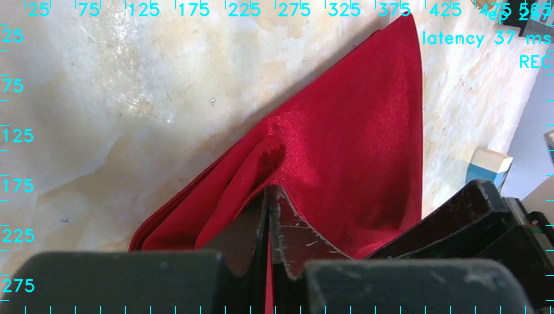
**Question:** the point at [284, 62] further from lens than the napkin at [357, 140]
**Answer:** No

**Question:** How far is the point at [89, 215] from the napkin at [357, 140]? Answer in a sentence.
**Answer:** A straight line from the point at [89, 215] to the napkin at [357, 140] would be 13.5cm long.

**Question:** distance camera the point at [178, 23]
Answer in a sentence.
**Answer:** In this image, the depth of the point at [178, 23] is roughly 10.0cm.

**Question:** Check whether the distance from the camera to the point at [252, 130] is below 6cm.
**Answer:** No

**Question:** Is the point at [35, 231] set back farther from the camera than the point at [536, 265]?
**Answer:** No

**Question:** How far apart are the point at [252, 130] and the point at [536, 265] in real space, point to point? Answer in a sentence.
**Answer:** A straight line from the point at [252, 130] to the point at [536, 265] would be 13.9cm long.

